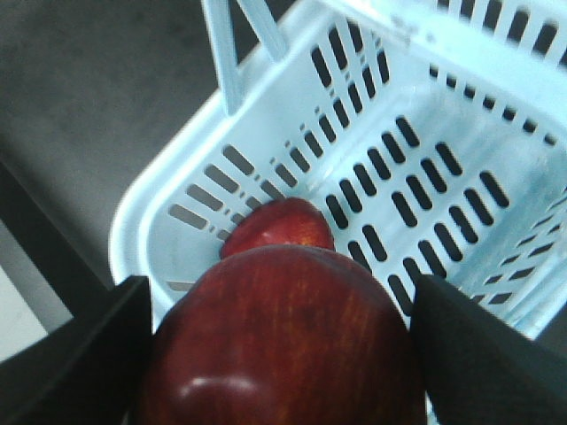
[request] Estimate the position of the handle with respect to the gripper's fingertips: three numbers x, y, z in metres, camera axes x right, y up, z backward.
[reply] (-0.029, 0.098, -0.104)
[request] x, y, z in metres of the apple relative to the camera (x right, y up, z backward)?
[reply] (0.001, -0.027, -0.088)
